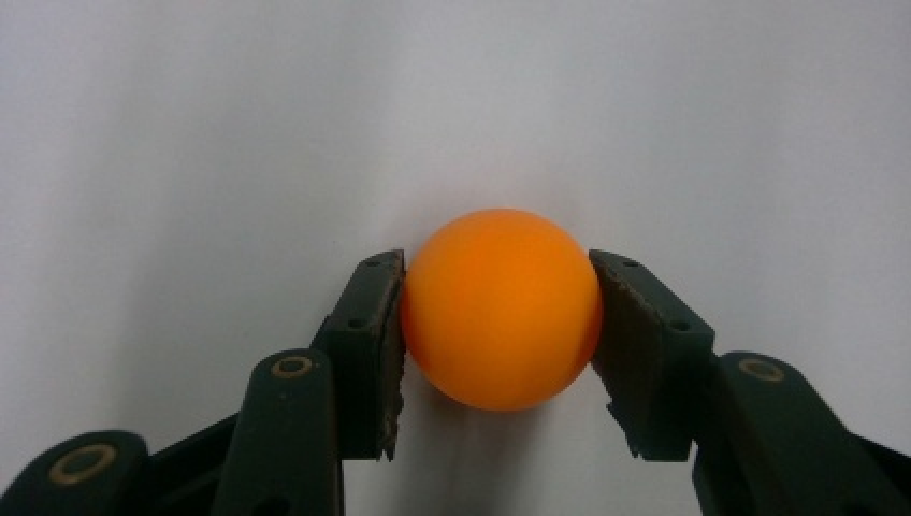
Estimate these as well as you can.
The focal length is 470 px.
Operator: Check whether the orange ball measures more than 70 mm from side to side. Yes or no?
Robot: no
